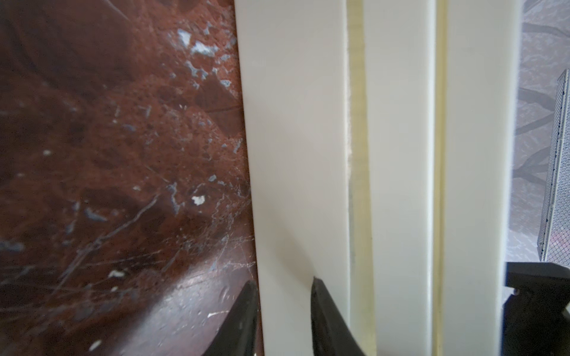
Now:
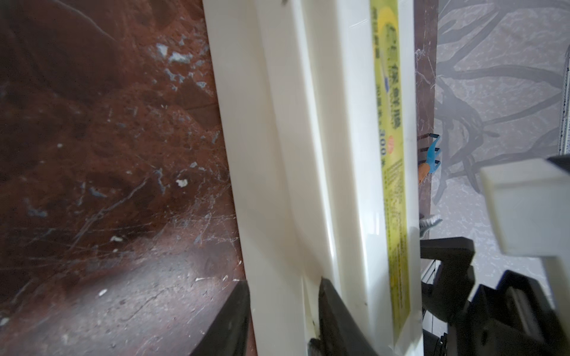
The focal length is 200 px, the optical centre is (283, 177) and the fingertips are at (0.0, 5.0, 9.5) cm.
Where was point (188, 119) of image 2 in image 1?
[210, 123]
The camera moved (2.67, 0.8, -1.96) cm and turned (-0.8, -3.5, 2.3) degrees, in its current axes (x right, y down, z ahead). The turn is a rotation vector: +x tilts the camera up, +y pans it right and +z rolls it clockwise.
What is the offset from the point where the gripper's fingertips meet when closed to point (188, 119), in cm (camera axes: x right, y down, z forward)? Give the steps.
In image 1: (210, 123)
Lens distortion: small
With the camera's turn undone = (210, 123) rotated by (0.8, 3.5, -2.3) degrees = (221, 124)
Disparity in x = 221 − 188 = 33 px
Pixels from centre = 221 − 283 = -62 px
Depth = (focal length × move right − pixels from centre × move ahead) ÷ disparity = (200 × 2.67 − (-62) × (-1.96)) ÷ 33 = (534 − 121.52) ÷ 33 = 412.48 ÷ 33 = 12.5 cm
Right of the camera ≈ -5.9 cm
Down from the camera ≈ -3.4 cm
From the fingertips = (right, down, depth) − fingertips = (-5.9, -3.4, 12.5) − (0.0, 5.0, 9.5) = (-5.9, -8.4, 3.0) cm
Would the fingertips close on that exact spot? no
